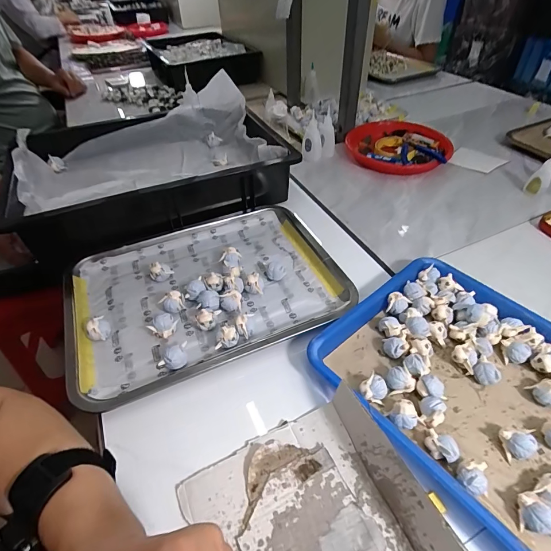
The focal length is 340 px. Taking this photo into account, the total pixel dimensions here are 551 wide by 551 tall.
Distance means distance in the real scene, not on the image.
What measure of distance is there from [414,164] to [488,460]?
0.53 meters

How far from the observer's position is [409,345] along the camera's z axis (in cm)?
37.7

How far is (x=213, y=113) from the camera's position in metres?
0.83

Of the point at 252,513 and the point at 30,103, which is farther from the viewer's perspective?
the point at 30,103

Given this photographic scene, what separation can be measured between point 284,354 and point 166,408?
0.14 metres

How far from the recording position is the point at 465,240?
53.7 cm

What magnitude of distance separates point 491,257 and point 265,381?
388 millimetres

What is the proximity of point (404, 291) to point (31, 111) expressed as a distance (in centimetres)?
219.9

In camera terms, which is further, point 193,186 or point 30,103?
point 30,103

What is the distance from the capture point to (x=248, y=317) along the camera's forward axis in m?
0.41

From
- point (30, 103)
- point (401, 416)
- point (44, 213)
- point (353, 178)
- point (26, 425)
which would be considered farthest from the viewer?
point (30, 103)

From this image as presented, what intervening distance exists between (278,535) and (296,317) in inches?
8.89

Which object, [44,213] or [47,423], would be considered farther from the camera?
[44,213]

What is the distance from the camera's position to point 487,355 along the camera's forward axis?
367 millimetres

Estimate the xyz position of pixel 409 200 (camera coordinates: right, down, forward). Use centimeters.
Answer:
(24.5, -13.8, 62.3)

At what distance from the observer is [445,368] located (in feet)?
1.23

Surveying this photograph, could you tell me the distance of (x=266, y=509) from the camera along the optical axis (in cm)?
28.6

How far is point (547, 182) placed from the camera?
588 mm

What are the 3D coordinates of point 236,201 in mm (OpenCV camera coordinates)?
(-69, -133, 610)

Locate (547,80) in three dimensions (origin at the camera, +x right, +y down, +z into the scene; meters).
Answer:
(1.464, -1.053, 1.838)

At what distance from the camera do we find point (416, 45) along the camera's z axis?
4.329ft

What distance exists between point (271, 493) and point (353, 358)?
0.16 metres

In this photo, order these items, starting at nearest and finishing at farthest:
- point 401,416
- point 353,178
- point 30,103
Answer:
1. point 401,416
2. point 353,178
3. point 30,103
